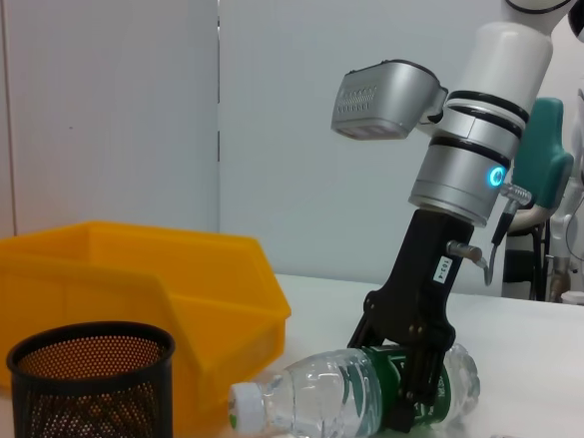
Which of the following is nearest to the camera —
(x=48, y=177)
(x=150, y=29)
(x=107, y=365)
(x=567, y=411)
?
(x=107, y=365)

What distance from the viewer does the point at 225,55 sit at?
830mm

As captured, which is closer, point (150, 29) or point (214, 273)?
point (214, 273)

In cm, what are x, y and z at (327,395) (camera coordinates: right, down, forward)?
(2.3, 11.3, 39.0)

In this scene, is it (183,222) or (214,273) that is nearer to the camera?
(214,273)

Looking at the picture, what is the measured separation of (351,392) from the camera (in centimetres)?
39.1

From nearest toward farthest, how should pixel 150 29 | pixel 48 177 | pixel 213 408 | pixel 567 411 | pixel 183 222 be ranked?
pixel 213 408
pixel 567 411
pixel 48 177
pixel 150 29
pixel 183 222

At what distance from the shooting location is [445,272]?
0.41 meters

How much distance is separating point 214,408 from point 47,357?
12.5cm

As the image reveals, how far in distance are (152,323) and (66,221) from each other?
0.701 ft

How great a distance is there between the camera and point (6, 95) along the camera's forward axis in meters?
0.49

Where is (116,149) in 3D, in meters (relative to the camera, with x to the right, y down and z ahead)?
(-0.182, -0.073, 0.630)

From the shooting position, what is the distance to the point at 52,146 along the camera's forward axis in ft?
1.77

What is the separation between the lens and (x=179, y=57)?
73.6 cm

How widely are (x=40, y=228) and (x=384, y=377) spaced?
12.81 inches

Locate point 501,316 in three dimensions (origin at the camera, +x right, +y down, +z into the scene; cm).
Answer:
(23.8, 11.1, 70.1)

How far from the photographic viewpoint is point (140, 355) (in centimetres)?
34.1

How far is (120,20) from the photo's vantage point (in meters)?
0.62

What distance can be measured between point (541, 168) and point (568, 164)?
0.09 meters

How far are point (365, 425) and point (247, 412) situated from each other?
0.08 metres

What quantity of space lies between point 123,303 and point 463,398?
0.24 meters

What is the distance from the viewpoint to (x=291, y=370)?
0.41 m
